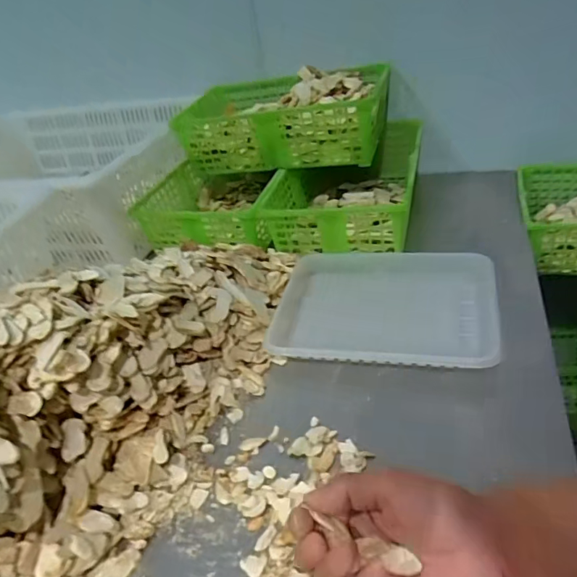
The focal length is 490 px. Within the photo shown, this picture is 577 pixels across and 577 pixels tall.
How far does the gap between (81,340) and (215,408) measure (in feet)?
0.54

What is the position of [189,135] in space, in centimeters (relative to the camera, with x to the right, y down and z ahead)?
(-17.0, -26.3, 83.4)

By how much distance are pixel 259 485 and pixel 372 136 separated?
1.911 ft

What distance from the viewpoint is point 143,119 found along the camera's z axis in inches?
41.88

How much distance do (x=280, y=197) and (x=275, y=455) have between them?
48.0cm

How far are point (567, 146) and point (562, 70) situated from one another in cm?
27.4

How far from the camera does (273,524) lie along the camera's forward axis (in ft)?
1.41

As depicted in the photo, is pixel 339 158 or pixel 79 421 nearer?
pixel 79 421

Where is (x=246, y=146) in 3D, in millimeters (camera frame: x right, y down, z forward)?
(-71, -238, 814)

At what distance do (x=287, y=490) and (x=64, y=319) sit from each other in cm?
26.4

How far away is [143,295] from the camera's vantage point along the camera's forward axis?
537mm

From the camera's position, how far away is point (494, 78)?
0.98 meters

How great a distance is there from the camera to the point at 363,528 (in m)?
0.34

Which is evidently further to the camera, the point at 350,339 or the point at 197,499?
the point at 350,339

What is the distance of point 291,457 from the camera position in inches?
18.98

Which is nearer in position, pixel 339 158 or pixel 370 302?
pixel 370 302

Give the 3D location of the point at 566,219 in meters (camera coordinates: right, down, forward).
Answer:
(0.493, -0.122, 0.864)

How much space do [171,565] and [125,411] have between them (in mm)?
151

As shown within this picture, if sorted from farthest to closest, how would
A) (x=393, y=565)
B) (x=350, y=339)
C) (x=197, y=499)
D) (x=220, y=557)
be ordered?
(x=350, y=339), (x=197, y=499), (x=220, y=557), (x=393, y=565)

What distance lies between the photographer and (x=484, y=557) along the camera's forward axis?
0.30m

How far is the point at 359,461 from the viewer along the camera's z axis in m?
0.46

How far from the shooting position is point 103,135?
1109 millimetres

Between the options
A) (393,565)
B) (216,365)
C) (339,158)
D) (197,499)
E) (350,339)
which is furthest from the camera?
(339,158)
